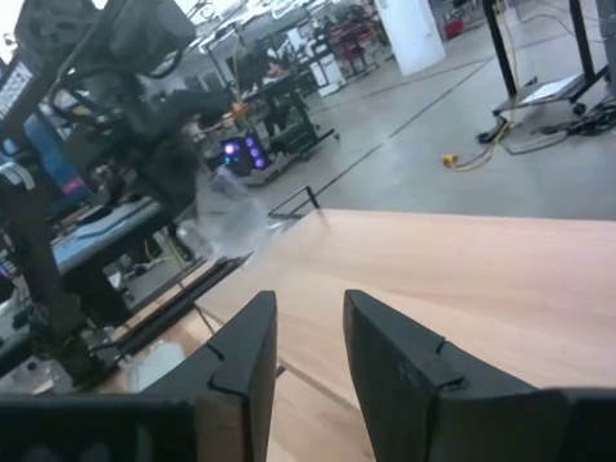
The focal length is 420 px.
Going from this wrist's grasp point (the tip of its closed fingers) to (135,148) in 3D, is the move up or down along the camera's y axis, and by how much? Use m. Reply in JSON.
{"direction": "up", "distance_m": 0.099}

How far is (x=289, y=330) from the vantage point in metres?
0.334

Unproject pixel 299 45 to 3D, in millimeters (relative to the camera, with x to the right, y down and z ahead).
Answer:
(-113, -2265, 5113)

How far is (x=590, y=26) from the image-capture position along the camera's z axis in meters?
3.110

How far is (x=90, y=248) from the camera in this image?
1055mm

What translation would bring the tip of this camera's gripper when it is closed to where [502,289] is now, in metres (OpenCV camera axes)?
(0.120, 0.017, 0.162)

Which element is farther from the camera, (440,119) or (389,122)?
(389,122)

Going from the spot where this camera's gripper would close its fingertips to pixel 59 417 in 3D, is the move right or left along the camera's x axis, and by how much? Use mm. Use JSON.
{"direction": "left", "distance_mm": 22}

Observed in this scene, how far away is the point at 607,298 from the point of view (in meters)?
0.232

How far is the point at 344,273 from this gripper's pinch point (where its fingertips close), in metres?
0.265

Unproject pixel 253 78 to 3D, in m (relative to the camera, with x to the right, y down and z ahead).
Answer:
(-0.652, -1.793, 4.889)

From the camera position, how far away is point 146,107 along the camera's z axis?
394mm

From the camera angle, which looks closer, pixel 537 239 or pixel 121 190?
pixel 537 239

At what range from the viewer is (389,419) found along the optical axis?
0.079 metres

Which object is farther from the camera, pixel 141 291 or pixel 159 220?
pixel 141 291

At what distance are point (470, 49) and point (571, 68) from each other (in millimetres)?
2189

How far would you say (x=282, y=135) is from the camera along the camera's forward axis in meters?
4.957

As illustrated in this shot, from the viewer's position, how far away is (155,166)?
0.394m

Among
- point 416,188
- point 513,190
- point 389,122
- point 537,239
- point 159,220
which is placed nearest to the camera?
point 537,239

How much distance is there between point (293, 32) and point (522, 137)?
317.0 cm

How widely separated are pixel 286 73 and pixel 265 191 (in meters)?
1.507

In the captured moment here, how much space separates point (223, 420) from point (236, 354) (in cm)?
2.5

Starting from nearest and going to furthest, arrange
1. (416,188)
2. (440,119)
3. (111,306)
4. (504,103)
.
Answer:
1. (111,306)
2. (416,188)
3. (504,103)
4. (440,119)

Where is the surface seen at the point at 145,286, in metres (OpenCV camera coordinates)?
(-1.496, 0.513, 3.716)

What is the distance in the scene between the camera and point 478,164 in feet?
9.745

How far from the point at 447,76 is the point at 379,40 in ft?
3.680

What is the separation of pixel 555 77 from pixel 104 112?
12.543 feet
